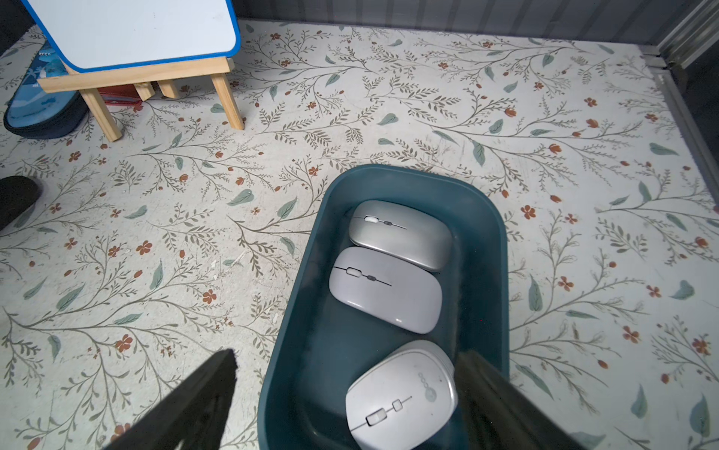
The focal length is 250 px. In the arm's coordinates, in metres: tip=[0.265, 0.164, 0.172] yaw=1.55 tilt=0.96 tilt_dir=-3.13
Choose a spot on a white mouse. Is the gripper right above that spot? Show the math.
White mouse: at (403, 393)
Spot straight below the gripper: (357, 365)
Error right in the picture ≈ 0.036 m
Error up in the picture ≈ -0.017 m
Picture right, in the arm's axes = (cos(yaw), sin(yaw)) = (cos(1.55), sin(1.55)) = (0.021, 1.000)
Picture up, in the arm's axes = (-sin(yaw), cos(yaw)) = (-1.000, 0.021)
Move = error right · picture right + error up · picture up = 0.036 · (0.021, 1.000) + (-0.017) · (-1.000, 0.021) = (0.018, 0.036) m
Target = tip + move = (0.265, 0.164) + (0.018, 0.036) = (0.283, 0.200) m
Distance to move = √(0.018² + 0.036²) = 0.040 m
Lined up (within 0.02 m)? 0.040 ≥ 0.02, so no
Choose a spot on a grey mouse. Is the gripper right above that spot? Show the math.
Grey mouse: at (385, 290)
Spot straight below the gripper: (357, 365)
Error right in the picture ≈ 0.027 m
Error up in the picture ≈ 0.060 m
Picture right, in the arm's axes = (cos(yaw), sin(yaw)) = (cos(1.55), sin(1.55)) = (0.021, 1.000)
Picture up, in the arm's axes = (-sin(yaw), cos(yaw)) = (-1.000, 0.021)
Move = error right · picture right + error up · picture up = 0.027 · (0.021, 1.000) + 0.060 · (-1.000, 0.021) = (-0.059, 0.028) m
Target = tip + move = (0.265, 0.164) + (-0.059, 0.028) = (0.206, 0.192) m
Distance to move = √((-0.059)² + 0.028²) = 0.065 m
Lined up (within 0.02 m)? 0.065 ≥ 0.02, so no
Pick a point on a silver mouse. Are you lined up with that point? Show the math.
Silver mouse: at (401, 233)
Spot straight below the gripper: (357, 365)
Error right in the picture ≈ 0.046 m
Error up in the picture ≈ 0.113 m
Picture right, in the arm's axes = (cos(yaw), sin(yaw)) = (cos(1.55), sin(1.55)) = (0.021, 1.000)
Picture up, in the arm's axes = (-sin(yaw), cos(yaw)) = (-1.000, 0.021)
Move = error right · picture right + error up · picture up = 0.046 · (0.021, 1.000) + 0.113 · (-1.000, 0.021) = (-0.112, 0.048) m
Target = tip + move = (0.265, 0.164) + (-0.112, 0.048) = (0.153, 0.212) m
Distance to move = √((-0.112)² + 0.048²) = 0.122 m
Lined up (within 0.02 m)? 0.122 ≥ 0.02, so no
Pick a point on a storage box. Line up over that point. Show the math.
Storage box: at (389, 183)
Spot straight below the gripper: (357, 365)
Error right in the picture ≈ 0.035 m
Error up in the picture ≈ 0.162 m
Picture right, in the arm's axes = (cos(yaw), sin(yaw)) = (cos(1.55), sin(1.55)) = (0.021, 1.000)
Picture up, in the arm's axes = (-sin(yaw), cos(yaw)) = (-1.000, 0.021)
Move = error right · picture right + error up · picture up = 0.035 · (0.021, 1.000) + 0.162 · (-1.000, 0.021) = (-0.161, 0.038) m
Target = tip + move = (0.265, 0.164) + (-0.161, 0.038) = (0.104, 0.202) m
Distance to move = √((-0.161)² + 0.038²) = 0.165 m
Already lined up (within 0.02 m)? 0.165 ≥ 0.02, so no
